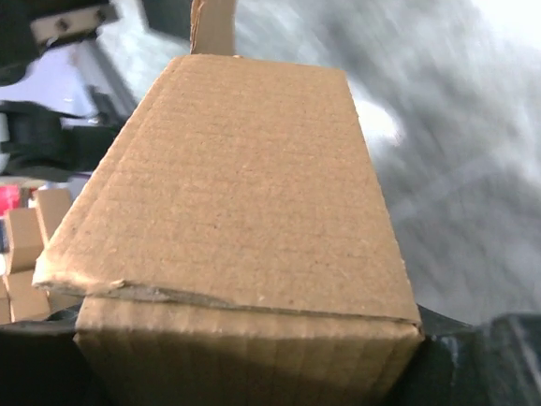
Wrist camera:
> Tell me: pixel (157, 183) or pixel (426, 257), which is nearer the camera?
Pixel (157, 183).
> Is pixel (363, 154) in front of pixel (20, 118), as seen from the camera? Answer yes or no.
Yes.
> I'd like the distance from the camera to pixel (144, 59).
45.4 cm.
> What is the depth separation between pixel (358, 179) and pixel (530, 6), the farther of the two?
8.6 cm.
